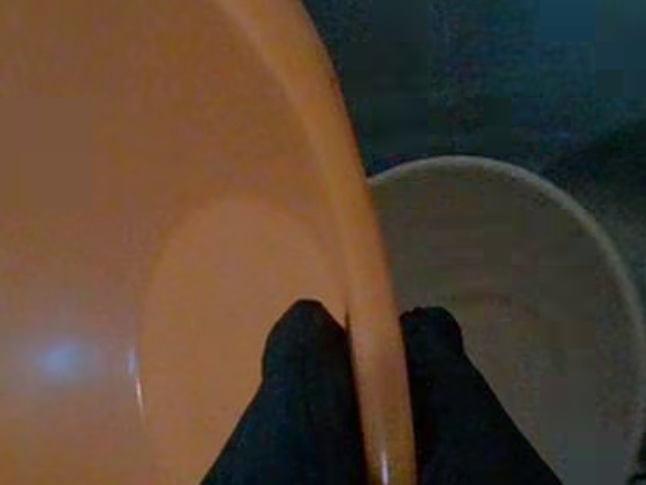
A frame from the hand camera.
Q: I'd like the distance from the camera to the spot at pixel column 510, row 321. Report lengths in centimetres. Leave out the unit.
A: 29.0
Q: Would you say the spot at pixel column 320, row 484 sits under 3 cm away from the camera?
A: no
Q: In terms of distance from the camera, does the spot at pixel column 524, row 192 exceed the spot at pixel column 278, row 16?
A: yes
